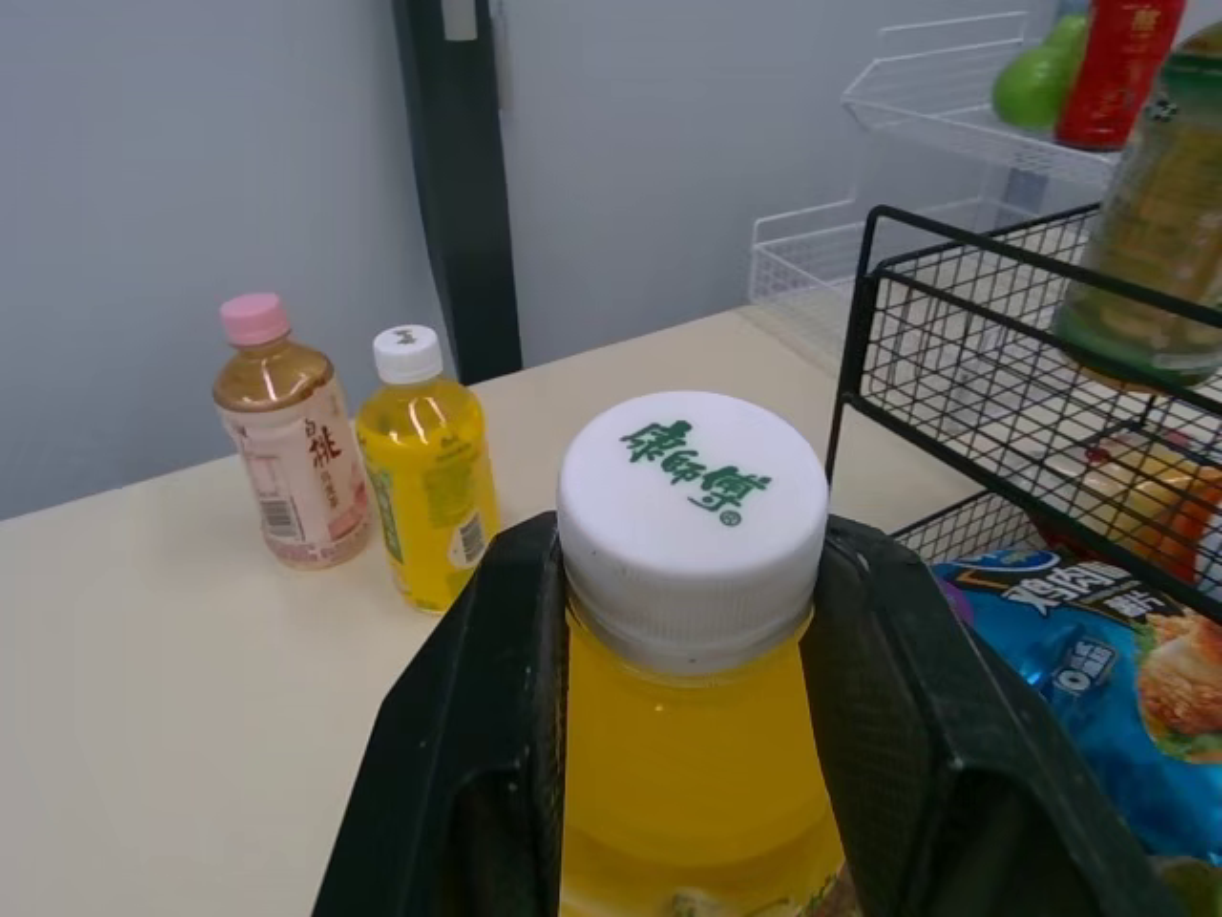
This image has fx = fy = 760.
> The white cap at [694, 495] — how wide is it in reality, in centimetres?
Close to 2.8 cm.
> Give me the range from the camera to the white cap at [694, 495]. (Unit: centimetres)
Somewhere near 8.1 cm.
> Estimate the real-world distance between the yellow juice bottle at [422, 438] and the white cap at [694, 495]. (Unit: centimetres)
approx 28.3 cm
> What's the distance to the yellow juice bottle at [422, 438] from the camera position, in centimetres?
Depth: 34.6 cm.
